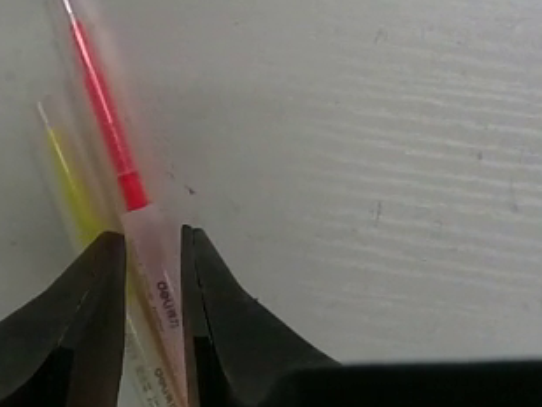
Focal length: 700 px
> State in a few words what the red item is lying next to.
A similar yellow item
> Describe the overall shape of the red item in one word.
Cylindrical
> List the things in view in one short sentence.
A red pen refill and a yellow pen refill lie on a pale surface, with dark gripper fingers at the bottom.
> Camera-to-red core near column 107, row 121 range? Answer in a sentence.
I'd estimate 16.0 cm.
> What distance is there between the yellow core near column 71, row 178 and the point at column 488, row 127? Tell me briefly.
approx 9.8 cm
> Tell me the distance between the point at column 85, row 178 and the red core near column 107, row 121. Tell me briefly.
Around 1.5 cm.
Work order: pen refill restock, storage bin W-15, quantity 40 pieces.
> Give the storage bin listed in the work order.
Bin W-15
